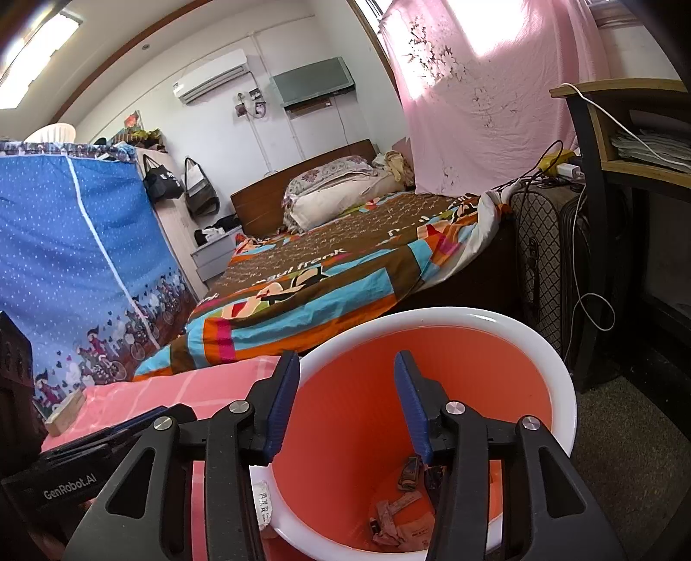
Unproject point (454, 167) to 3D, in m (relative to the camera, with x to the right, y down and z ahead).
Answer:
(0.579, -0.625, 1.186)

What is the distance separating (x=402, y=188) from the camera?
189.0 cm

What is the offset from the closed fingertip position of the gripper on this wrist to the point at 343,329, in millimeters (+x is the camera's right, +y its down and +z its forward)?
(0, 53, 439)

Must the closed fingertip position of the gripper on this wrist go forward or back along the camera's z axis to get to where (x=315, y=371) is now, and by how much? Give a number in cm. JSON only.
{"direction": "forward", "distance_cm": 15.6}

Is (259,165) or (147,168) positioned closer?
(147,168)

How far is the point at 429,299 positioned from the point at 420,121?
4.130ft

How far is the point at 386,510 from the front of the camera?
0.301 metres

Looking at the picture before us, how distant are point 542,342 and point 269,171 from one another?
257.2cm

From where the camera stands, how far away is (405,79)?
1194mm

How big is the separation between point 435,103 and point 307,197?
3.646 ft

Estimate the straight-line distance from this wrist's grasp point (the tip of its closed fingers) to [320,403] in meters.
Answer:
0.174

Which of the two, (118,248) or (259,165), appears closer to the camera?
(118,248)

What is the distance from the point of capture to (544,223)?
448mm

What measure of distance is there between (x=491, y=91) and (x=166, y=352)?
1.399 metres

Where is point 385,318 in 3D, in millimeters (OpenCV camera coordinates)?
(52, 36, 314)

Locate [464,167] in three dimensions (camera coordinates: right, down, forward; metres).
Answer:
(0.596, -0.587, 1.102)

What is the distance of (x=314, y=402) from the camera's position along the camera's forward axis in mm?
271

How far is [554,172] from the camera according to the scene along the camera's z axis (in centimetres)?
45.2

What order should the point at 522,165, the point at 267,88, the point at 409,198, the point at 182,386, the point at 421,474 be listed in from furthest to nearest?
the point at 267,88, the point at 409,198, the point at 522,165, the point at 421,474, the point at 182,386

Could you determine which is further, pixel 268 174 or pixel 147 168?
pixel 268 174

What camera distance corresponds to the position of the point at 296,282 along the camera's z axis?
2.777 ft

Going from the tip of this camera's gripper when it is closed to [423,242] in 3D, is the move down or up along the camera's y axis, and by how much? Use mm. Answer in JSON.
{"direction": "up", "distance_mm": 145}

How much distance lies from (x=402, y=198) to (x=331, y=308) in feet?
4.005

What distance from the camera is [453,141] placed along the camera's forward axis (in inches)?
43.22

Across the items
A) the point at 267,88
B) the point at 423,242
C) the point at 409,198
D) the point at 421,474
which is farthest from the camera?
the point at 267,88

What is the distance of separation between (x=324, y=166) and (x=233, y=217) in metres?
0.964

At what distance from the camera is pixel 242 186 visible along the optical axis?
230.8 cm
